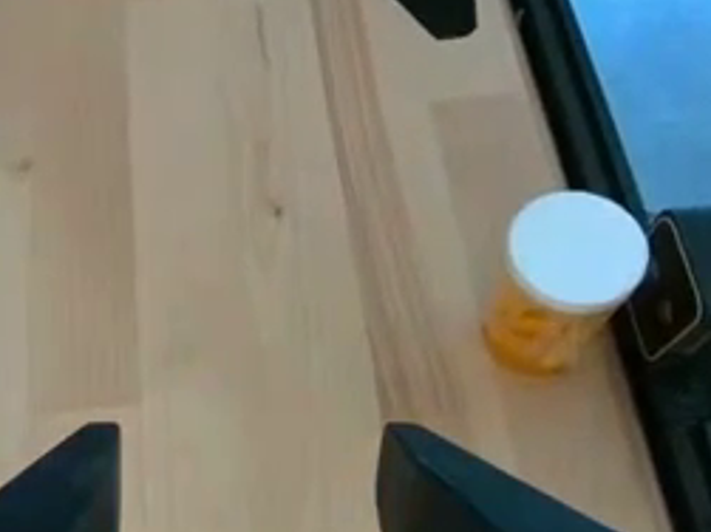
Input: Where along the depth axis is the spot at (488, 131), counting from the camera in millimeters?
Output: 446
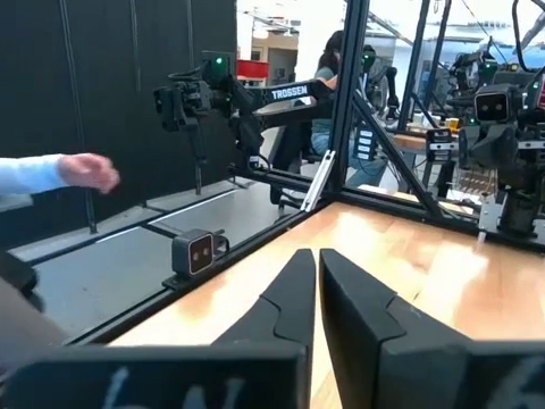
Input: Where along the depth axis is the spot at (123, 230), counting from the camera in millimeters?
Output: 2958
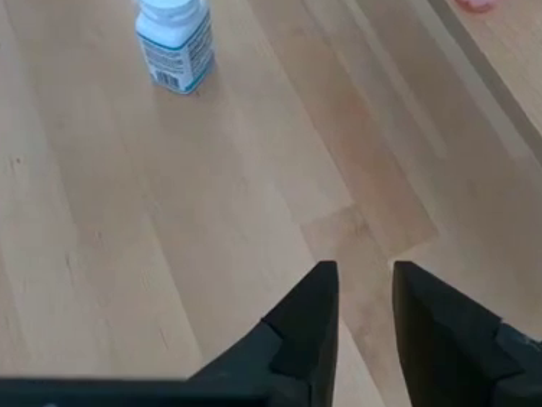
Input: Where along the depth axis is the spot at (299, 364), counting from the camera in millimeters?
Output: 61
